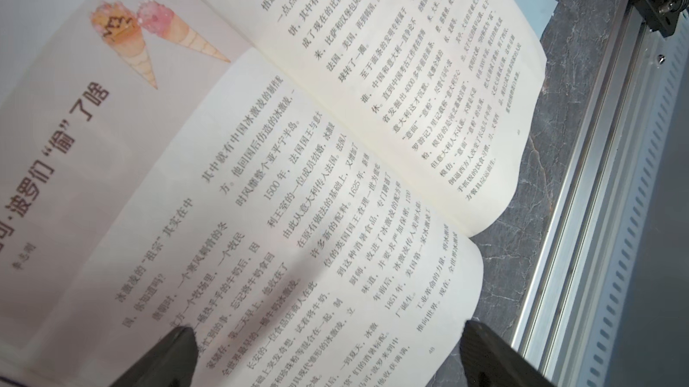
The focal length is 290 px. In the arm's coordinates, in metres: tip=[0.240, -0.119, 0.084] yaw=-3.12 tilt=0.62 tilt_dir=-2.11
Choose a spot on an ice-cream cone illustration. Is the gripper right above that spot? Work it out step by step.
Ice-cream cone illustration: at (133, 37)
Going straight down, the gripper lands at: (293, 288)
Offset right in the picture ≈ -0.067 m
Offset up in the picture ≈ 0.101 m
Picture right, in the arm's axes = (cos(yaw), sin(yaw)) = (cos(-3.12), sin(-3.12)) = (-1.000, -0.022)
Picture up, in the arm's axes = (-sin(yaw), cos(yaw)) = (0.022, -1.000)
Move = offset right * picture right + offset up * picture up = -0.067 * (-1.000, -0.022) + 0.101 * (0.022, -1.000) = (0.069, -0.100) m
Goal = tip + move = (0.240, -0.119) + (0.069, -0.100) = (0.309, -0.219) m
Length of the move = sqrt(0.069^2 + (-0.100)^2) = 0.121 m
Lined up (within 0.02 m)? 0.121 >= 0.02, so no
